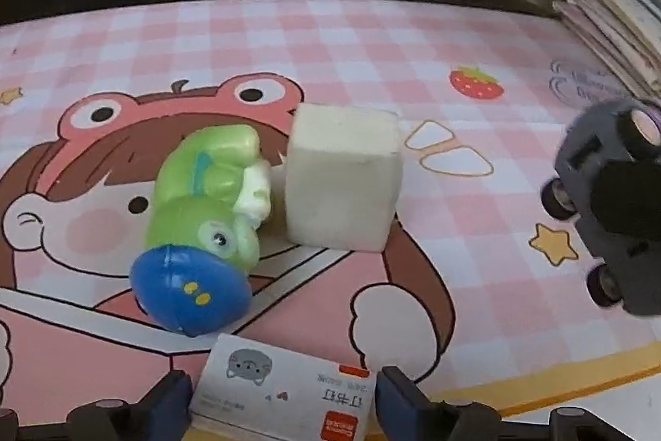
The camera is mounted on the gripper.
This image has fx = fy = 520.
which one is more distant the cardboard box seen at <282, 400> or the cube
Tell me briefly. Answer: The cube, I'd say.
